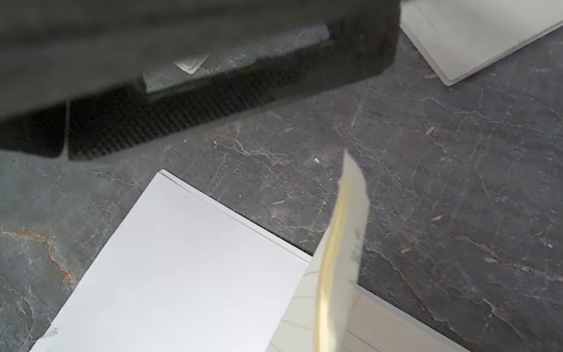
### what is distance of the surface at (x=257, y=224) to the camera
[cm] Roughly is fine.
I'd say 25 cm.

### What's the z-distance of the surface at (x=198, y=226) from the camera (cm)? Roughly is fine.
I'd estimate 26 cm.

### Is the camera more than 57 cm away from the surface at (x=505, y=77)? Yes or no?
no

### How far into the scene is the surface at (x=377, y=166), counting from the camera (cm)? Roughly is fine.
25 cm from the camera.

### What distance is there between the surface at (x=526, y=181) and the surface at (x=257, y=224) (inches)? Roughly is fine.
They're about 6 in apart.

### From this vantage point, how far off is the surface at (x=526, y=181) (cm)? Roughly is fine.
Its depth is about 22 cm.

